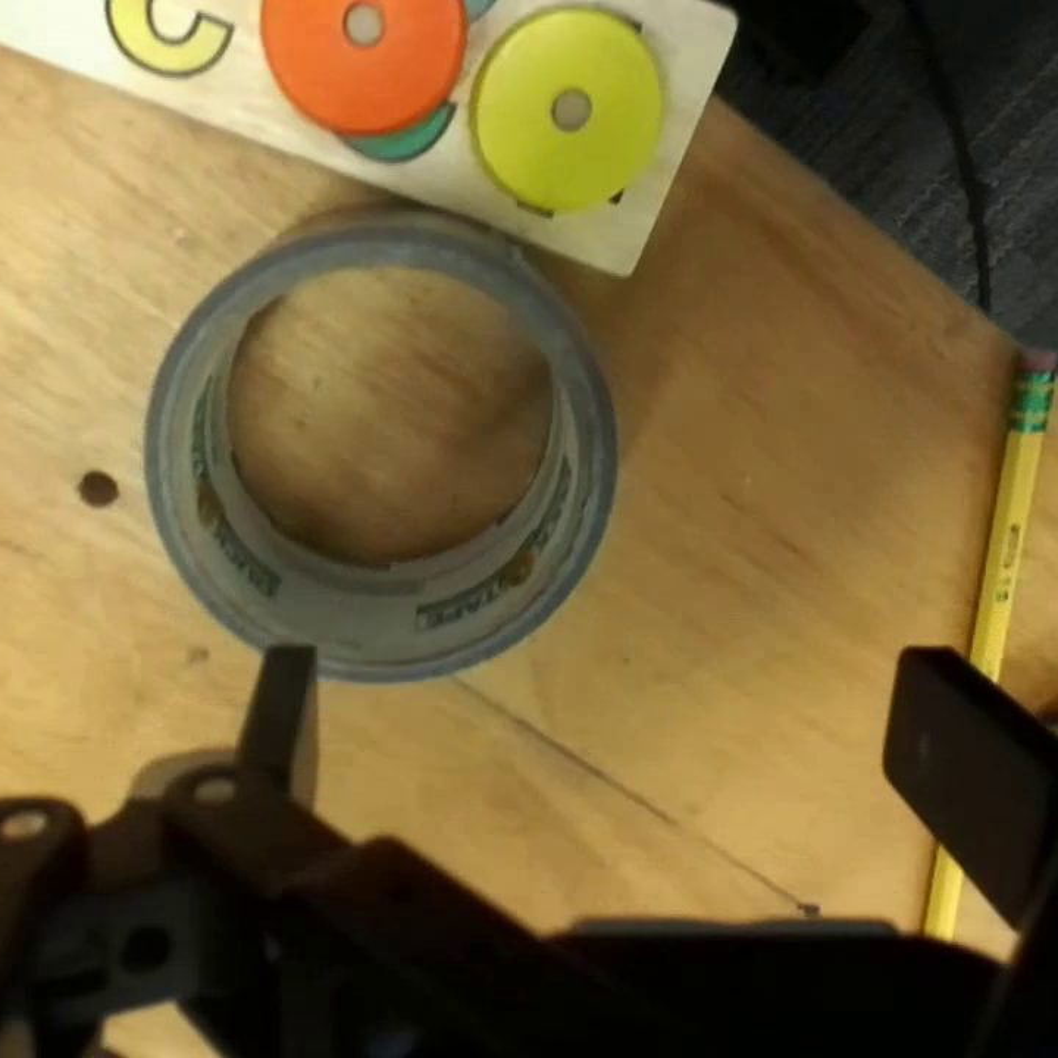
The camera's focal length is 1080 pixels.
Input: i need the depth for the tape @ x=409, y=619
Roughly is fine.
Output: Maybe 23cm.
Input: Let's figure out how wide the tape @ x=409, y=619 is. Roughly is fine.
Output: Looks like 9cm.
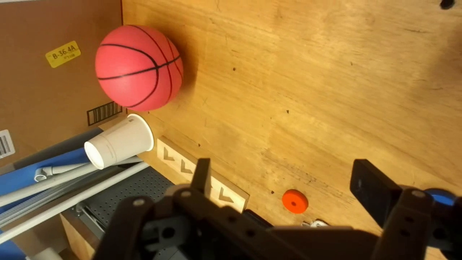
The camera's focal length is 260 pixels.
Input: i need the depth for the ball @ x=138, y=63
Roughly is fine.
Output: Maybe 33cm.
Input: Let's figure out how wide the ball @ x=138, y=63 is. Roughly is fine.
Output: Looks like 11cm.
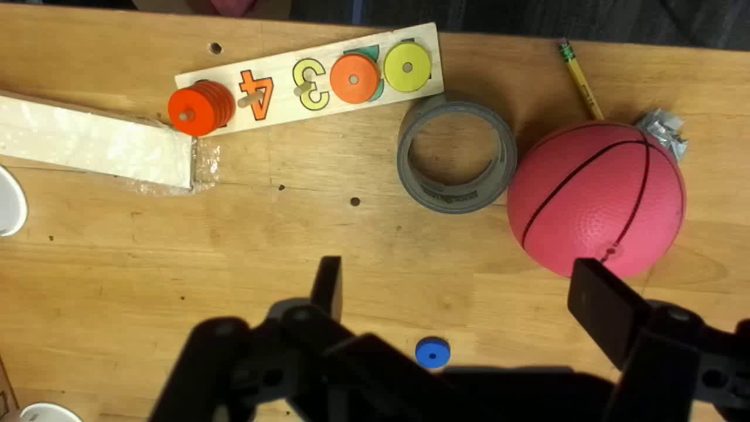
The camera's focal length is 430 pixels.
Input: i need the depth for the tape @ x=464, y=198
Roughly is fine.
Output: Maybe 36cm.
